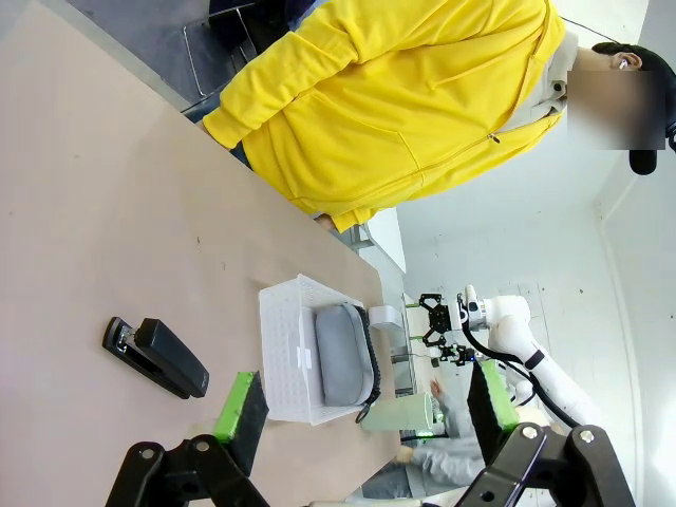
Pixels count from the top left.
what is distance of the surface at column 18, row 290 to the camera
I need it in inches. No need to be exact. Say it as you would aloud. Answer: nine inches
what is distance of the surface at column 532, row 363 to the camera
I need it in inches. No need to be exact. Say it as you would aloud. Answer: thirty-five inches
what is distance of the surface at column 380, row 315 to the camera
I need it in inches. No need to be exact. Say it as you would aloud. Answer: forty-one inches
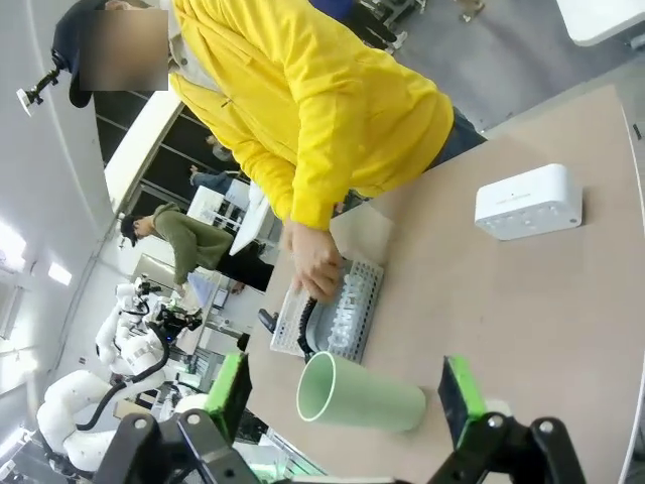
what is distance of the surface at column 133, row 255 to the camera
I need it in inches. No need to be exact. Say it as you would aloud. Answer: one hundred ninety-four inches
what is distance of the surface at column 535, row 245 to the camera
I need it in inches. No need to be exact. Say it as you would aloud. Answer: sixteen inches
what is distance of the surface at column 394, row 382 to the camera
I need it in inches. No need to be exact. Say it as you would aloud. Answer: seventeen inches
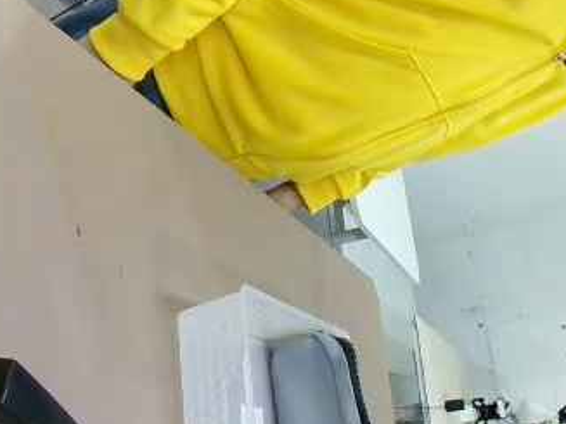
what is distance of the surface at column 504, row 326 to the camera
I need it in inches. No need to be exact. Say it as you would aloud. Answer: one hundred twenty-four inches
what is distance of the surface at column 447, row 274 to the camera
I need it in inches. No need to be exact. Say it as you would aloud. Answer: one hundred thirty-five inches
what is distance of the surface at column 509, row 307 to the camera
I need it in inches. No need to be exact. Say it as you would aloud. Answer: one hundred twenty-six inches
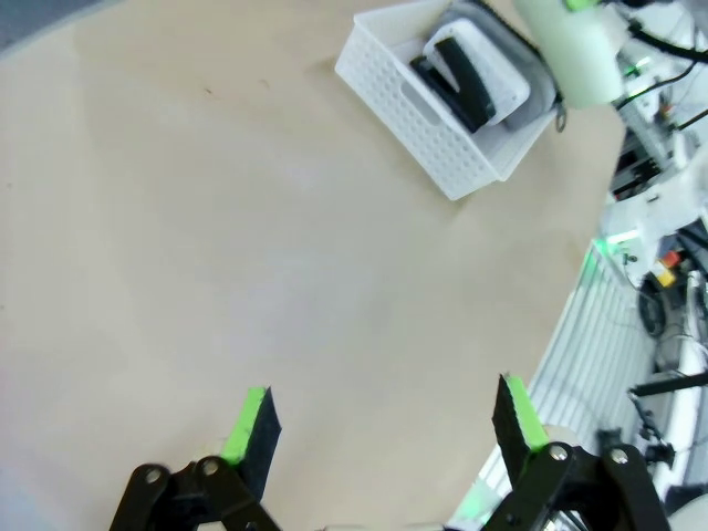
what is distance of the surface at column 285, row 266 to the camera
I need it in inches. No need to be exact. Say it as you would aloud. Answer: twelve inches
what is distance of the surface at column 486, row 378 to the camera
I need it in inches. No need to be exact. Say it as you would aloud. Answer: fifteen inches
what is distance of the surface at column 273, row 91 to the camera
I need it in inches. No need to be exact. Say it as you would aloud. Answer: fourteen inches
